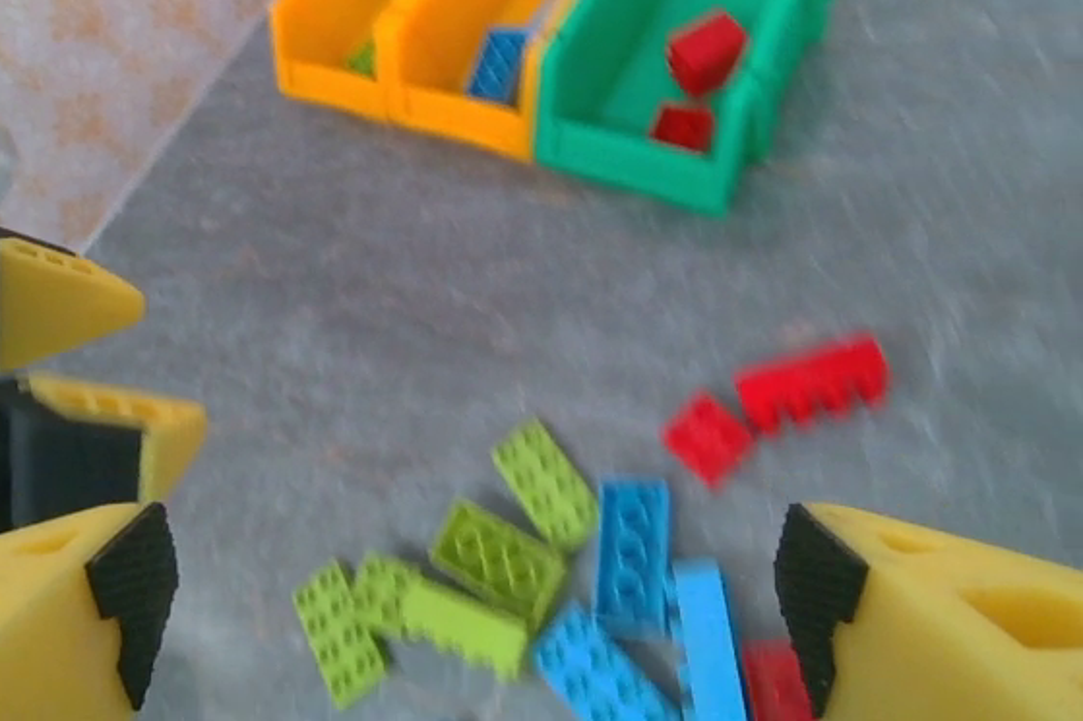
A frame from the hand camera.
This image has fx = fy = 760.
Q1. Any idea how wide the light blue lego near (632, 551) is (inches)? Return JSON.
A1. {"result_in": 1.2}

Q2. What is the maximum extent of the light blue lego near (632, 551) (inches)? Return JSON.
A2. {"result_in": 2.6}

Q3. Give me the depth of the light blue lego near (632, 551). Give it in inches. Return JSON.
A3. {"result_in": 13.6}

